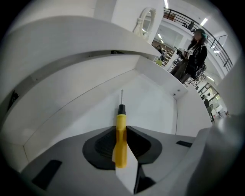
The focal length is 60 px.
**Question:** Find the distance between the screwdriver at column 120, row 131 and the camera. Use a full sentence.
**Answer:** The picture puts the screwdriver at column 120, row 131 at a depth of 9.9 cm.

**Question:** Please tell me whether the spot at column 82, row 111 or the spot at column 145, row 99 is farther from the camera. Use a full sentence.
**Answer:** Of the two, the spot at column 82, row 111 and the spot at column 145, row 99, the farther is the spot at column 145, row 99.

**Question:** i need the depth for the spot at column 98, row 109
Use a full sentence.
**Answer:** The estimated depth of the spot at column 98, row 109 from the camera is 11.7 cm.

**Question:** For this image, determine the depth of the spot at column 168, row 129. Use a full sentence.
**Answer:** The distance from the camera to the spot at column 168, row 129 is 12.9 cm.

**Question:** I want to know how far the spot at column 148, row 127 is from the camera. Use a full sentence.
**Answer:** The distance from the camera to the spot at column 148, row 127 comes out to 12.1 cm.

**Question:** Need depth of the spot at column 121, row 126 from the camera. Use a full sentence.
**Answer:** The camera is separated from the spot at column 121, row 126 by 10.3 cm.

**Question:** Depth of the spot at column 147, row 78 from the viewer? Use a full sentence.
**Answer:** The spot at column 147, row 78 sits 25.4 cm from the camera.

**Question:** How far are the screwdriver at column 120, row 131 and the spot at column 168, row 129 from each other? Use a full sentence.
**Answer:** Measured in 3D, the distance from the screwdriver at column 120, row 131 to the spot at column 168, row 129 is 14.4 cm.

